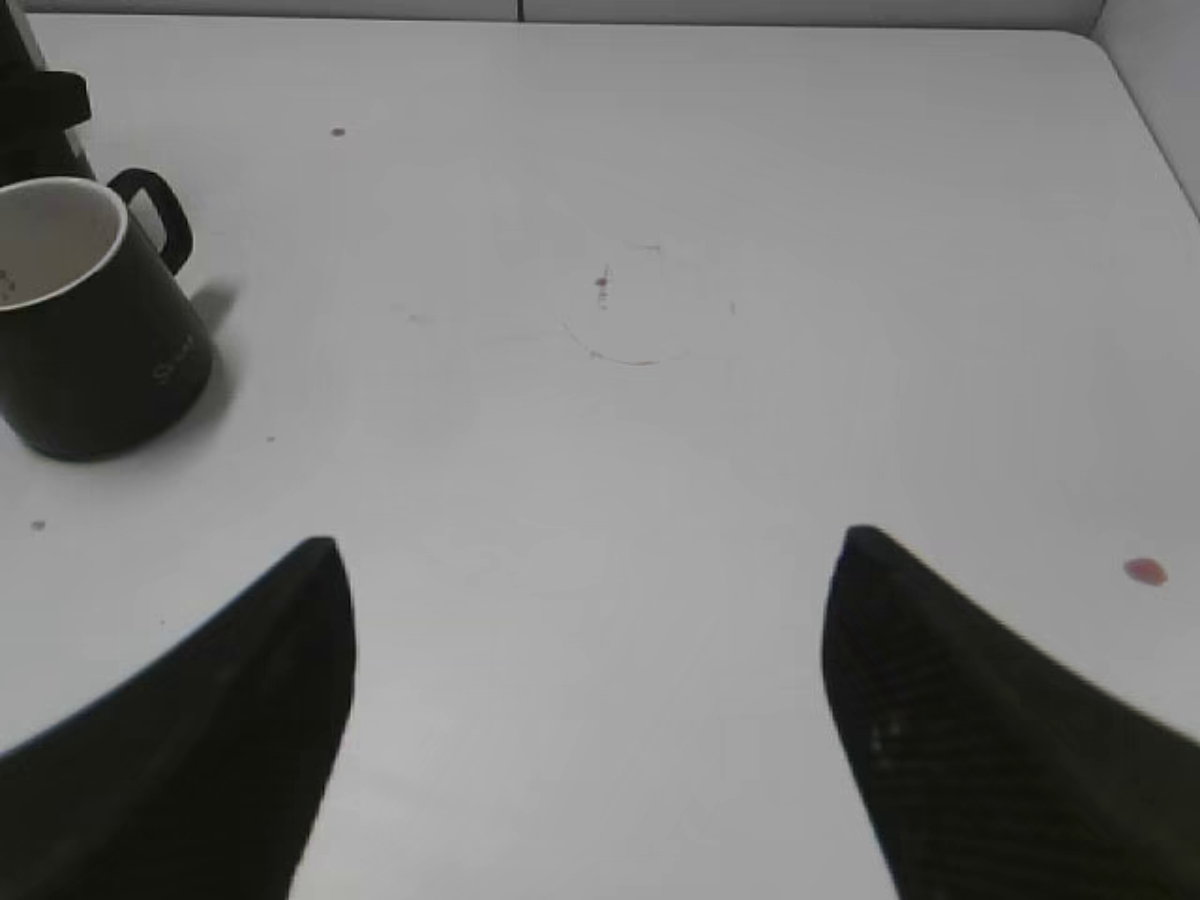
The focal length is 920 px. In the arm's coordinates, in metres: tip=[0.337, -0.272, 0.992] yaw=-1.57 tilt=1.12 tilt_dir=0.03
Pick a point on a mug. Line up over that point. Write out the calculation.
Mug: at (94, 319)
Going straight down, the gripper lands: below the picture
Gap right in the picture ≈ -0.193 m
Gap up in the picture ≈ 0.198 m
Picture right, in the arm's axes = (cos(yaw), sin(yaw)) = (cos(-1.57), sin(-1.57)) = (0.001, -1.000)
Picture up, in the arm's axes = (-sin(yaw), cos(yaw)) = (1.000, 0.001)
Move = gap right × picture right + gap up × picture up = -0.193 × (0.001, -1.000) + 0.198 × (1.000, 0.001) = (0.198, 0.193) m
New position = tip + move = (0.337, -0.272) + (0.198, 0.193) = (0.535, -0.079) m
Length of the move = √(0.198² + 0.193²) = 0.277 m
Lined up before moving (within 0.02 m)? 0.277 ≥ 0.02, so no
